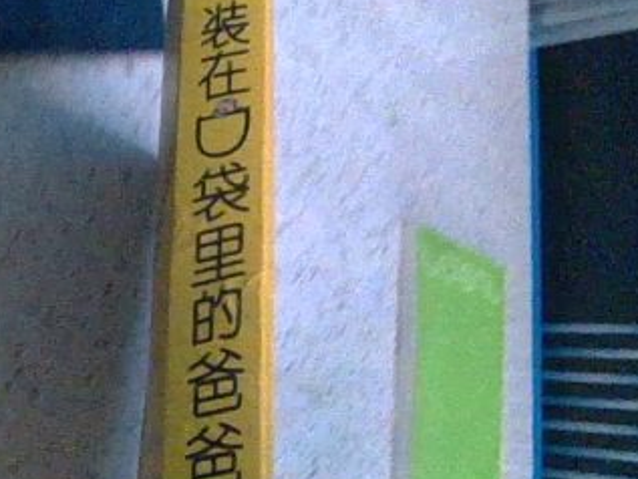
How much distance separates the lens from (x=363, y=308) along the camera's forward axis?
35.4 cm

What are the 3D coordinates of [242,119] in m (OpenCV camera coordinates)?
(-0.009, -0.014, 0.091)

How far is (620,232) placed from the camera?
0.63 m

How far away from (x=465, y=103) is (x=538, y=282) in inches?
8.26

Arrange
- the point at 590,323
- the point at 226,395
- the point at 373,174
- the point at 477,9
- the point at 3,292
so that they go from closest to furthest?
the point at 226,395
the point at 3,292
the point at 373,174
the point at 477,9
the point at 590,323

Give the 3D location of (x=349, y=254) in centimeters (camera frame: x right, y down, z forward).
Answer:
(1.2, 0.7, 34.5)

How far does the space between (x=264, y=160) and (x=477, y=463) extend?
1.357 ft

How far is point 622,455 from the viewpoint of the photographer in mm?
606

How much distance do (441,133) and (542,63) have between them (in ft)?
0.88

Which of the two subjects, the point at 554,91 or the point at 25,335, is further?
the point at 554,91

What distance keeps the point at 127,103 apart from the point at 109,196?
29 millimetres

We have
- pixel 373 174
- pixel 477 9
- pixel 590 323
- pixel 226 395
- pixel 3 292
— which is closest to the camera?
pixel 226 395

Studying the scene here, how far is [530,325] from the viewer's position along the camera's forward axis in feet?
1.95

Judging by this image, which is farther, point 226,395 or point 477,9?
point 477,9

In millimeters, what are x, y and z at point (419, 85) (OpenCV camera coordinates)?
(52, -81, 427)

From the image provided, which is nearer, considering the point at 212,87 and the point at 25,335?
the point at 212,87

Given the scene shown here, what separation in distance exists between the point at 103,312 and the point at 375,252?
177 millimetres

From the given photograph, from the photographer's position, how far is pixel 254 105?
0.09 meters

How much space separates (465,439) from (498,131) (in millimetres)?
208

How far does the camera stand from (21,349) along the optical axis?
0.613ft

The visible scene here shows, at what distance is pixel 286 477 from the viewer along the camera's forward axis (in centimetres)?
29.2

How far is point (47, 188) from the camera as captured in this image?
19.7 cm

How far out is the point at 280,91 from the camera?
0.995 ft
